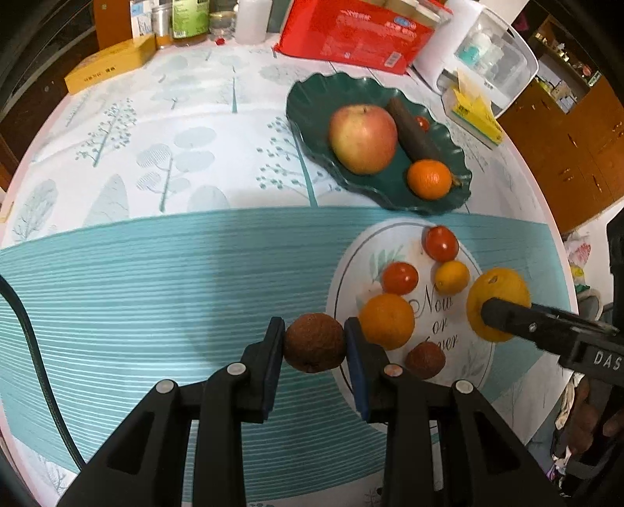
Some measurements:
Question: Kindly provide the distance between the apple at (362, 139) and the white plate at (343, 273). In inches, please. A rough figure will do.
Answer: 4 inches

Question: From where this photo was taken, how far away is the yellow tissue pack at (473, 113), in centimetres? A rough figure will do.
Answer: 31 centimetres

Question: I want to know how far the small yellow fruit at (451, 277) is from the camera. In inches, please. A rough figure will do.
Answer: 7 inches

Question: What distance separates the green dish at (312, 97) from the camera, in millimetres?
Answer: 232 millimetres

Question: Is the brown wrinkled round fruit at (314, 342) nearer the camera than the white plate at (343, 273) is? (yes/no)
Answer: Yes

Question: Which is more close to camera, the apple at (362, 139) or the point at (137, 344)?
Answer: The point at (137, 344)

